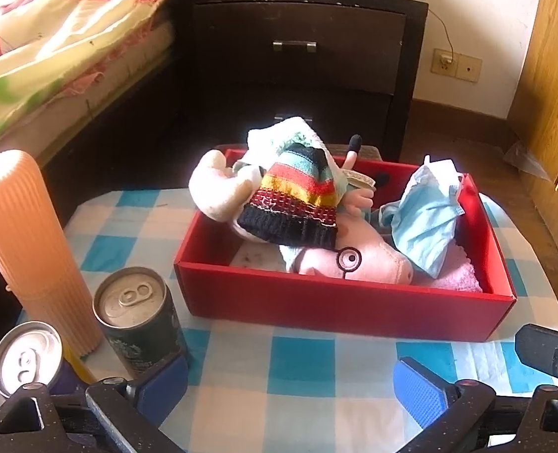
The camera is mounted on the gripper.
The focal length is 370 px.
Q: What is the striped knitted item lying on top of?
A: It is lying on top of the soft toys.
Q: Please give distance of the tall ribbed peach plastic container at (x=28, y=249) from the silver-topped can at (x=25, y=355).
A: Straight line: 7 cm.
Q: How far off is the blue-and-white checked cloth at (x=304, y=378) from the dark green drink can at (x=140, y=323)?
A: Approximately 14 cm.
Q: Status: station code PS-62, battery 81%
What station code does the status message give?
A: PS-62
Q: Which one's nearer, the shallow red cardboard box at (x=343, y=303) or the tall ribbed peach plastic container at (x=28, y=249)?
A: The tall ribbed peach plastic container is in front.
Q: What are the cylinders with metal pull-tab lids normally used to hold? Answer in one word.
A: Drinks
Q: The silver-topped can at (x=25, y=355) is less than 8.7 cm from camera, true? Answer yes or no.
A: no
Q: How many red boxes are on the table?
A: There is one red box on the table.
